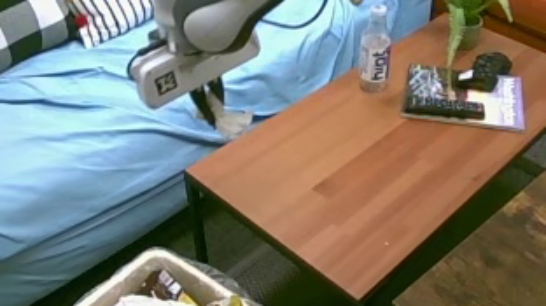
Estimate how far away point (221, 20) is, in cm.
85.5
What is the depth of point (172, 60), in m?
1.019
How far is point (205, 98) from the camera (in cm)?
110.1
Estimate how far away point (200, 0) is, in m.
0.852
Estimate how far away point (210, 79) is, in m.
1.090
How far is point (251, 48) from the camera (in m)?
1.100
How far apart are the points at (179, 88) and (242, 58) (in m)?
0.112
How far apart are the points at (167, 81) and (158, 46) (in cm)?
5.6
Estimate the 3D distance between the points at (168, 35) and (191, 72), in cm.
7.7
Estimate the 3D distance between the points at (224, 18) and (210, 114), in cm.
30.4
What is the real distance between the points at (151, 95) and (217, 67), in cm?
11.3
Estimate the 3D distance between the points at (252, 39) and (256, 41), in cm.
0.7
